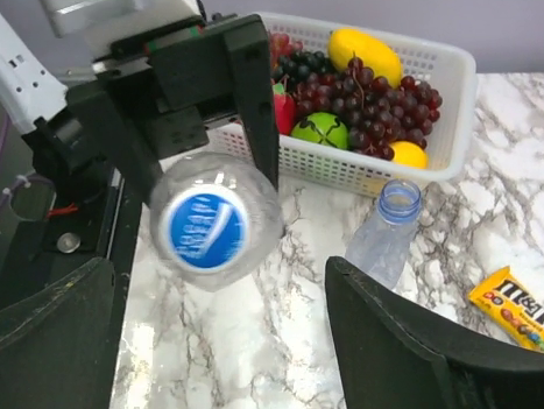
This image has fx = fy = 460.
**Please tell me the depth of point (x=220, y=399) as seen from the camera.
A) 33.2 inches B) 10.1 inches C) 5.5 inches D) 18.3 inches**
D

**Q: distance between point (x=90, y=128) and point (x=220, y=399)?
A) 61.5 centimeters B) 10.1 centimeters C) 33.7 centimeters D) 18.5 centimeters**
C

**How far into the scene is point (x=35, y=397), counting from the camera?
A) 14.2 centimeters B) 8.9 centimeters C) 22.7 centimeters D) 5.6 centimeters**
B

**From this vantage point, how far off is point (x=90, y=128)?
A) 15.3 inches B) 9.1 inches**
B

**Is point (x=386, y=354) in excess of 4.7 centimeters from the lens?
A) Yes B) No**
A

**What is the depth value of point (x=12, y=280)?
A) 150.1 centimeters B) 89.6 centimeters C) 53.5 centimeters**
C

